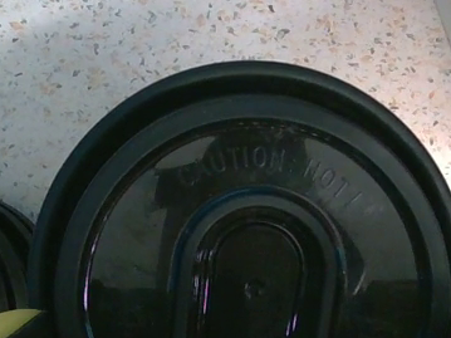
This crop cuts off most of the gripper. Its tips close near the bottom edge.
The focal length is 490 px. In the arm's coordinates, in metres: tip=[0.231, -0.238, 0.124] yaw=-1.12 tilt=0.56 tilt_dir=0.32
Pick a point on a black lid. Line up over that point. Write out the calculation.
Black lid: pixel (248, 268)
Where the gripper would land: (250, 337)
Error right in the picture ≈ 0.000 m
Error up in the picture ≈ 0.013 m
Picture right, in the arm's axes = (cos(yaw), sin(yaw)) = (cos(-1.12), sin(-1.12)) = (0.436, -0.900)
Picture up, in the arm's axes = (-sin(yaw), cos(yaw)) = (0.900, 0.436)
Move = error right × picture right + error up × picture up = 0.000 × (0.436, -0.900) + 0.013 × (0.900, 0.436) = (0.012, 0.006) m
Goal = tip + move = (0.231, -0.238) + (0.012, 0.006) = (0.243, -0.232) m
Distance to move = √(0.012² + 0.006²) = 0.013 m
Already lined up (within 0.02 m)? 0.013 < 0.02, so yes
